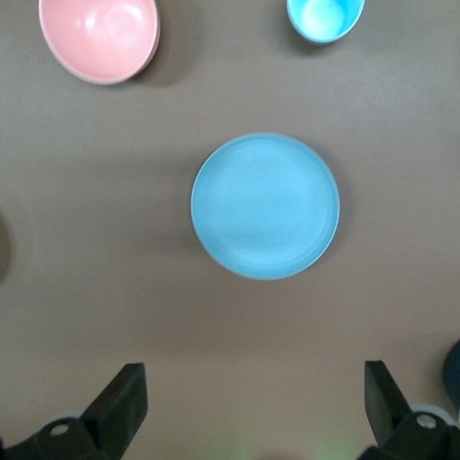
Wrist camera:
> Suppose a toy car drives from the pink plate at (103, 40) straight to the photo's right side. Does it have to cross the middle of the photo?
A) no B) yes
B) yes
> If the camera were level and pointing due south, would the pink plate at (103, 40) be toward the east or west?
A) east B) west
A) east
